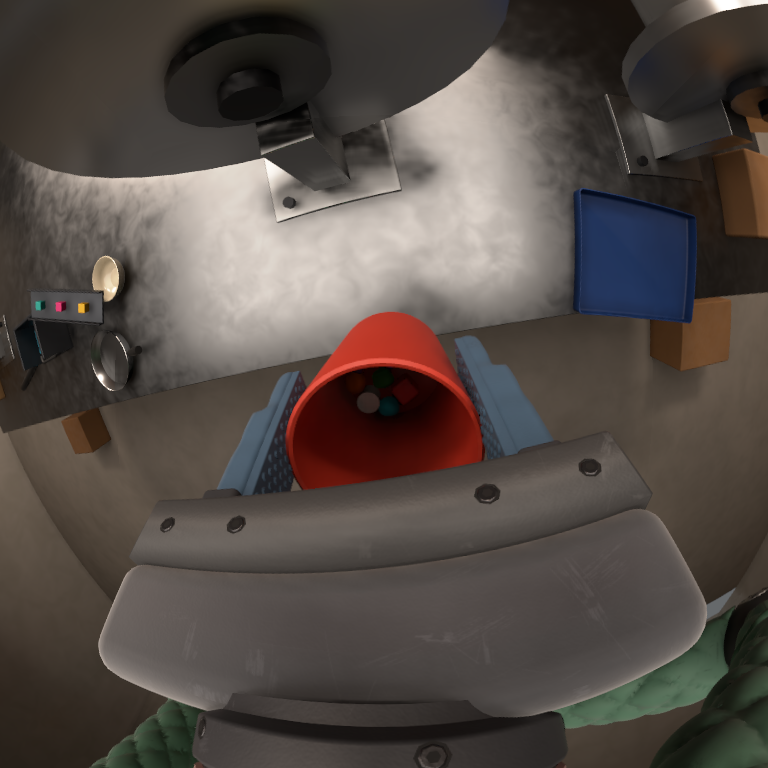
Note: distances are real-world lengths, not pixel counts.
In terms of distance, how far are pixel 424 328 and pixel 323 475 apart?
0.322 ft

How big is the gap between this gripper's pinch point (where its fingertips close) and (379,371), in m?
0.06

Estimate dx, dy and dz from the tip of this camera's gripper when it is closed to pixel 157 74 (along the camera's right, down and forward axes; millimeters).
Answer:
(-217, -294, 27)

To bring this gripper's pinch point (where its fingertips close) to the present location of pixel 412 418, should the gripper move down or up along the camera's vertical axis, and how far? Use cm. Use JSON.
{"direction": "down", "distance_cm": 2.7}

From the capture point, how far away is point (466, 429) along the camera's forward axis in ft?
0.44

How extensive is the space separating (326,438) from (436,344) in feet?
0.23

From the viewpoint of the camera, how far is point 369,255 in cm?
64.1

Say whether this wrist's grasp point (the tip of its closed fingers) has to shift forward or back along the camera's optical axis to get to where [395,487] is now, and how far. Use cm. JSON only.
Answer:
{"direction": "back", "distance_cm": 8.9}

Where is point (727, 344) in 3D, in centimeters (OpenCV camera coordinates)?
(174.7, -20.1, 110.5)

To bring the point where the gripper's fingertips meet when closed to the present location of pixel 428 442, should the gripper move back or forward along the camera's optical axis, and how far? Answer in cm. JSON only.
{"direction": "forward", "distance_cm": 2.4}

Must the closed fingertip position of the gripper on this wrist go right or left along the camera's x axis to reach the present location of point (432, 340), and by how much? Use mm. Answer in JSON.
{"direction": "right", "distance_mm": 25}

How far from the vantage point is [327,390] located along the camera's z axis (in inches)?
7.01

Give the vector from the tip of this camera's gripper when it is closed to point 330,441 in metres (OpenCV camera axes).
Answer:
(-0.024, 0.032, 0.009)

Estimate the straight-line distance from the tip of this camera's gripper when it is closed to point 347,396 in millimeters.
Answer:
70

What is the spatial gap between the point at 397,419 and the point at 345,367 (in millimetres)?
121

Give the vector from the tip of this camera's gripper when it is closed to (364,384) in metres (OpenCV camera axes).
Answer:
(-0.011, 0.005, 0.063)

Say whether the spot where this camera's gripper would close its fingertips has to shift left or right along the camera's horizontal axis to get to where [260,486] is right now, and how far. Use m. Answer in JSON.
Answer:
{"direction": "left", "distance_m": 0.035}

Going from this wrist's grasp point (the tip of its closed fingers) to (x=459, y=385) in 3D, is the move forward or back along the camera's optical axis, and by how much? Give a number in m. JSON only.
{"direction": "back", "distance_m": 0.042}

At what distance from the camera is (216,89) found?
226 millimetres

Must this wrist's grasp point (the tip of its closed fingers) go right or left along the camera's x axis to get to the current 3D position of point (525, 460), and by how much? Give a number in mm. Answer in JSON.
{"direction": "right", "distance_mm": 29}
